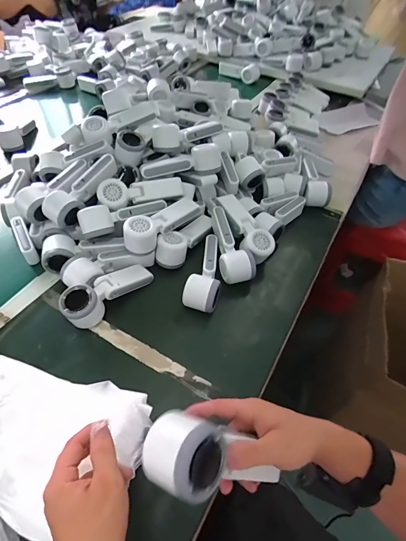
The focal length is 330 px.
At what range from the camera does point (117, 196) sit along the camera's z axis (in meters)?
0.623

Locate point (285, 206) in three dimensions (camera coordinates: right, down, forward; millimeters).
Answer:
(181, -139, 711)

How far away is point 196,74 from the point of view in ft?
4.576

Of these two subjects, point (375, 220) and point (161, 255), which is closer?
point (161, 255)

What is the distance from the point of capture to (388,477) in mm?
342

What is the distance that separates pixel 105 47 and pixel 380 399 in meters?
1.503

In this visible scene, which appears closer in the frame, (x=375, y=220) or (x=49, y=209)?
(x=49, y=209)

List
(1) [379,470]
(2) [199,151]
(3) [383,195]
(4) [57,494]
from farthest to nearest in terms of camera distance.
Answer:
(3) [383,195] → (2) [199,151] → (1) [379,470] → (4) [57,494]

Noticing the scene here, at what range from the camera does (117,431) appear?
40.4cm

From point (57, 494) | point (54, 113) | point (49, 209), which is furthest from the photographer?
point (54, 113)

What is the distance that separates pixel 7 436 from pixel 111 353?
0.569 feet

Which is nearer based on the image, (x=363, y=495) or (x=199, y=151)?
(x=363, y=495)

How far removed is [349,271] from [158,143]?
1265 millimetres

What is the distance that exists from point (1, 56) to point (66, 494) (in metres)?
1.436

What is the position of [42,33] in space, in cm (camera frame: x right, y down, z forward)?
(-61.5, -90.9, 124.7)

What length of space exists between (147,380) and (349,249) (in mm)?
924

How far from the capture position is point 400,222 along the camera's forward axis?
1.060m

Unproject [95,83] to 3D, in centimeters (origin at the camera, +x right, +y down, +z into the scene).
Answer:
(-36.3, -62.8, 109.8)

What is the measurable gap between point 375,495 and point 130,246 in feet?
1.586

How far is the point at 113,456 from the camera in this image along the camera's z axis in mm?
311

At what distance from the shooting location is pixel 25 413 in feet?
1.319

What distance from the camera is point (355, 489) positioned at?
0.359 metres

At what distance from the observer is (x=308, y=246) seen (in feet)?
2.225
